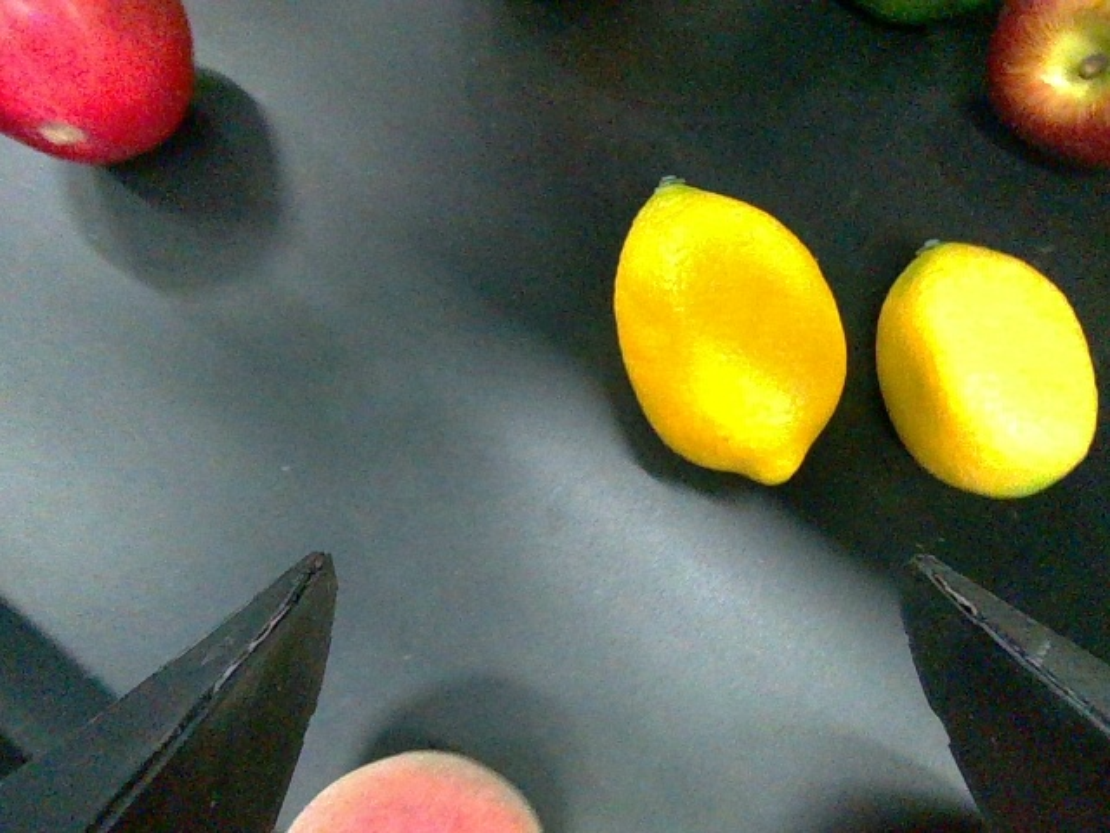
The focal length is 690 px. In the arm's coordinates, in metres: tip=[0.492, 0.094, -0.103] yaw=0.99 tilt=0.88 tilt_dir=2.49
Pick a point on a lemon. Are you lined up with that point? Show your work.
Lemon: pixel (729, 330)
Going straight down, the gripper lands at: (540, 634)
Gap right in the image ≈ 0.046 m
Gap up in the image ≈ 0.078 m
Image right, in the arm's axes = (cos(yaw), sin(yaw)) = (cos(0.99), sin(0.99)) = (0.549, 0.836)
Image up, in the arm's axes = (-sin(yaw), cos(yaw)) = (-0.836, 0.549)
Move = gap right · image right + gap up · image up = 0.046 · (0.549, 0.836) + 0.078 · (-0.836, 0.549) = (-0.040, 0.081) m
Target = tip + move = (0.492, 0.094) + (-0.040, 0.081) = (0.452, 0.175) m
Distance to move = √((-0.040)² + 0.081²) = 0.090 m
Lined up (within 0.02 m)? 0.090 ≥ 0.02, so no
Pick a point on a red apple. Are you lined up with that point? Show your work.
Red apple: pixel (92, 75)
Going straight down, the gripper lands at: (540, 634)
Gap right in the image ≈ -0.146 m
Gap up in the image ≈ 0.161 m
Image right, in the arm's axes = (cos(yaw), sin(yaw)) = (cos(0.99), sin(0.99)) = (0.549, 0.836)
Image up, in the arm's axes = (-sin(yaw), cos(yaw)) = (-0.836, 0.549)
Move = gap right · image right + gap up · image up = -0.146 · (0.549, 0.836) + 0.161 · (-0.836, 0.549) = (-0.215, -0.034) m
Target = tip + move = (0.492, 0.094) + (-0.215, -0.034) = (0.277, 0.060) m
Distance to move = √((-0.215)² + (-0.034)²) = 0.218 m
Lined up (within 0.02 m)? 0.218 ≥ 0.02, so no
